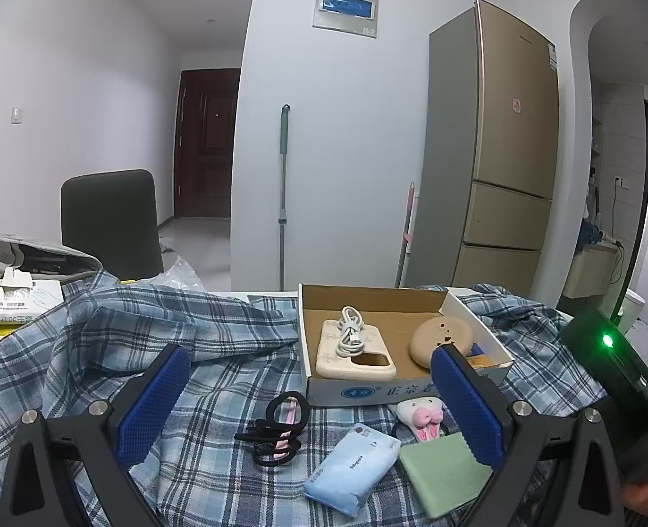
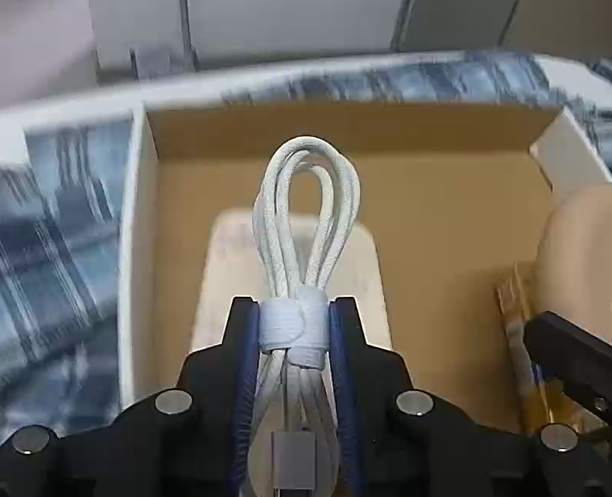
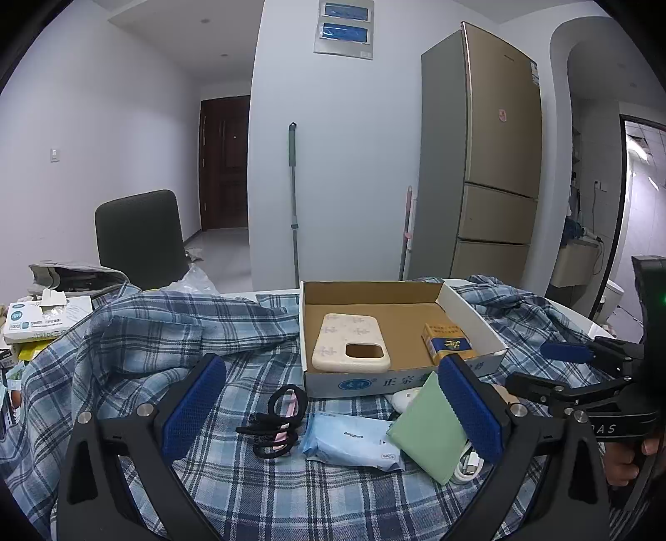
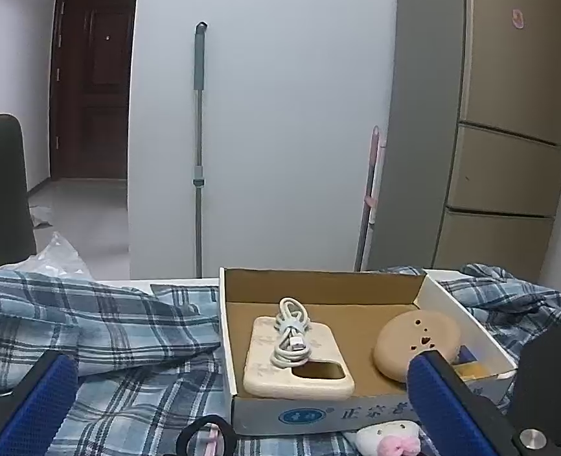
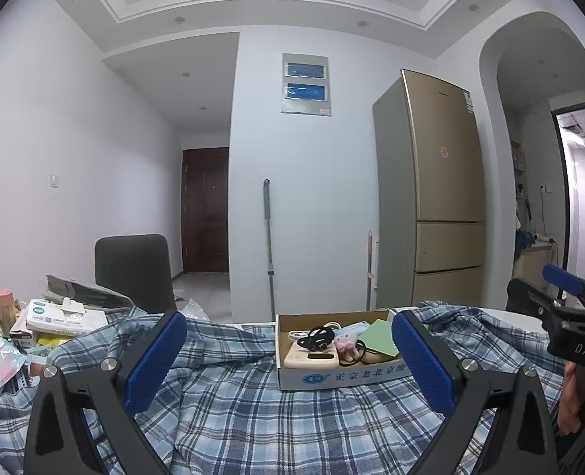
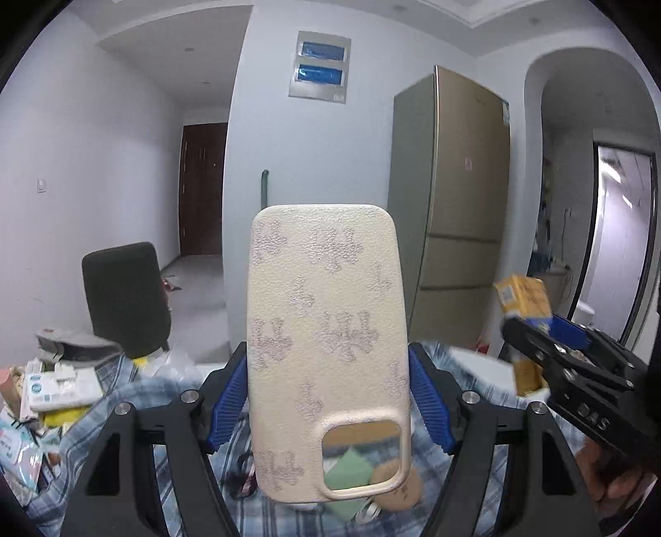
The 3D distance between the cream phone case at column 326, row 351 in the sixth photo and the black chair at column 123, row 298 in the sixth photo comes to 105 centimeters.
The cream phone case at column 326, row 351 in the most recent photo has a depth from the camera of 10 centimeters.
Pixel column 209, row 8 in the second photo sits 116 centimeters from the camera.
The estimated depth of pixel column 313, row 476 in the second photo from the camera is 10 centimeters.
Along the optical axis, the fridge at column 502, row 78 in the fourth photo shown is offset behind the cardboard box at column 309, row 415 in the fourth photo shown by 73 centimeters.
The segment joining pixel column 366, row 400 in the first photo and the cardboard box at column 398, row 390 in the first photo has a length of 3 centimeters.
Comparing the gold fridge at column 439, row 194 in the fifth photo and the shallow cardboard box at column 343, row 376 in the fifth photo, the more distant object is the gold fridge.
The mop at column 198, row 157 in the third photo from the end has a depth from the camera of 134 centimeters.
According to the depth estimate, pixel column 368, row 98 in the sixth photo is 122 centimeters from the camera.
